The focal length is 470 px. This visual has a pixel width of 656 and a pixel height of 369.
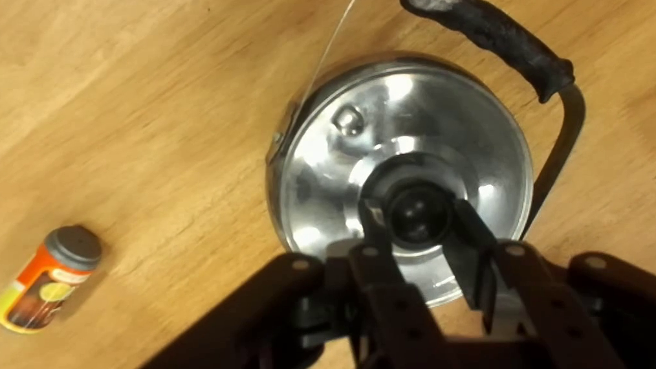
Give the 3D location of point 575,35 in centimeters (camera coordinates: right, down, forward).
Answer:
(13.2, -8.0, 25.2)

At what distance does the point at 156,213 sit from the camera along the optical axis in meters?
0.261

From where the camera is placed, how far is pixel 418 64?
16.7 centimetres

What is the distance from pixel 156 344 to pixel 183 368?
21.9 cm

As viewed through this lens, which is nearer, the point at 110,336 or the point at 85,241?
the point at 85,241

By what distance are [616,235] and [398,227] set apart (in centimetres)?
19.4

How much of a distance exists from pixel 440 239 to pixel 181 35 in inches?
6.41

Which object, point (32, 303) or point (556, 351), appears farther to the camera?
point (32, 303)

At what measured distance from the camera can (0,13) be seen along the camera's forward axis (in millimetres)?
229

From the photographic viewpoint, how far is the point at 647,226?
28.6 cm

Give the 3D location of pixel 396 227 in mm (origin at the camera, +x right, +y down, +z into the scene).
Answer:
(24, 15, 164)

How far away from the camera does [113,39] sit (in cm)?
23.5

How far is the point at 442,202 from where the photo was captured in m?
0.162

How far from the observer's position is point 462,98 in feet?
0.552

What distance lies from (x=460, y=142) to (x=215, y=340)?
0.115 m

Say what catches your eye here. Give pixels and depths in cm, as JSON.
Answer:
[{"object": "silvery lid", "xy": [437, 113], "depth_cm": 16.9}, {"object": "small grey-capped canister", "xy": [46, 290], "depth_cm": 23.9}, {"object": "wooden worktop", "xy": [114, 74], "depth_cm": 24.0}, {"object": "kettle", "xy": [275, 199], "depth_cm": 18.0}, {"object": "handle", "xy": [489, 38], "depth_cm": 18.3}]

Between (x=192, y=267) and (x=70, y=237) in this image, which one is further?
(x=192, y=267)

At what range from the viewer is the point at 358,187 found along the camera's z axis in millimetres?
174
